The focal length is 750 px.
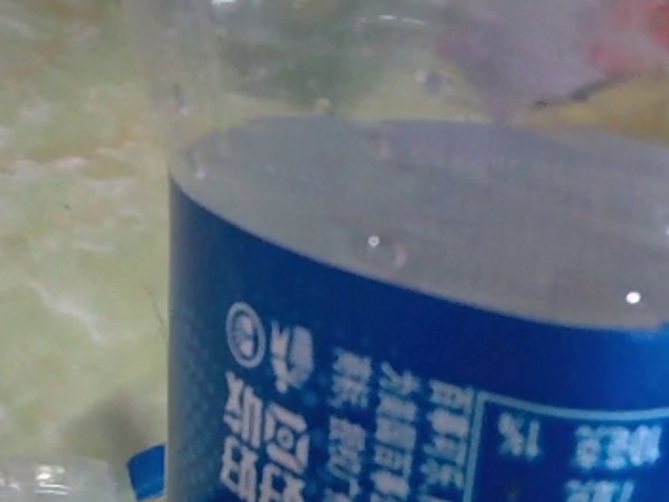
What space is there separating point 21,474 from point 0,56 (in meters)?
0.206

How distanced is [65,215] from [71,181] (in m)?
0.020

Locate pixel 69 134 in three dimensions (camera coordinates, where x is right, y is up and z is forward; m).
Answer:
(-0.132, 0.059, 0.394)

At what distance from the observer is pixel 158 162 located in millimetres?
417

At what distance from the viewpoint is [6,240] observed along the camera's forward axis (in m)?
0.352

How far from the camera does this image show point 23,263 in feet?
1.154

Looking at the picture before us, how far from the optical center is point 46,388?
33.3cm

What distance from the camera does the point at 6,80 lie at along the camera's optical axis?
38.8 cm

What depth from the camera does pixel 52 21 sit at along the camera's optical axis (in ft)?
1.375

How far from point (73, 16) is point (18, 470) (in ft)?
0.808

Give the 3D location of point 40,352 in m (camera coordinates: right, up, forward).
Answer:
(-0.125, -0.044, 0.339)

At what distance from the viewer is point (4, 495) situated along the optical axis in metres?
0.307

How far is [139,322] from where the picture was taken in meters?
0.370

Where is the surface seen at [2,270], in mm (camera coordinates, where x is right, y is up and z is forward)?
(-144, -9, 345)

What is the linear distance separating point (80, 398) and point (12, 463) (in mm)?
37

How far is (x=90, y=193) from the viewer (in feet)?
1.267
